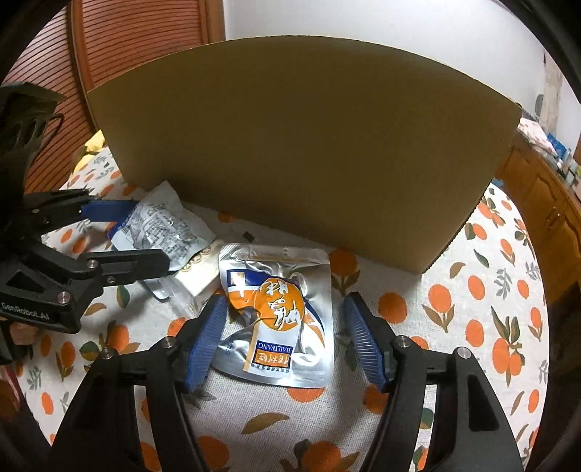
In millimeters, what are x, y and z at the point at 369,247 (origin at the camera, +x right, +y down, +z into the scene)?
(53, 4, 133)

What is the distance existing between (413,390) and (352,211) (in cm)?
9.2

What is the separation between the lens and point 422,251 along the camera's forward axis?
0.378 feet

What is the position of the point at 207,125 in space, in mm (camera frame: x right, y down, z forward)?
(-42, -64, 106)

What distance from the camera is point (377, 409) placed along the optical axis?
8.4cm

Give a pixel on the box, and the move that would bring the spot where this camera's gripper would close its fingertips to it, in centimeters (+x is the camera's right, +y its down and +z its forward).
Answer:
[301,153], offset (0.7, -7.8, -2.9)

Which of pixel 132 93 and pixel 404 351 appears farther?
pixel 132 93

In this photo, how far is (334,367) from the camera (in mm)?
102

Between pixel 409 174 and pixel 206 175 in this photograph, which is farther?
pixel 206 175

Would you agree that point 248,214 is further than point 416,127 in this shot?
Yes

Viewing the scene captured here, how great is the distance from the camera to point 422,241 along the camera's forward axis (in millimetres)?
110

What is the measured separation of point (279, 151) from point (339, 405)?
13.2 centimetres

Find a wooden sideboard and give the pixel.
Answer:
(545, 196)

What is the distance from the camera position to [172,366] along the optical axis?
0.06 metres

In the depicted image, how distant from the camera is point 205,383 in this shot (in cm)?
9.5

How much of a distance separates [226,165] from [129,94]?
0.308ft

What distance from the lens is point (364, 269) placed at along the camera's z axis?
138 mm

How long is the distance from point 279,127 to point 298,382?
0.12 metres

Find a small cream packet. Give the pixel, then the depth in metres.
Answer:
(200,272), 0.122 metres

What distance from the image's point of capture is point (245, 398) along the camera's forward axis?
0.09 m
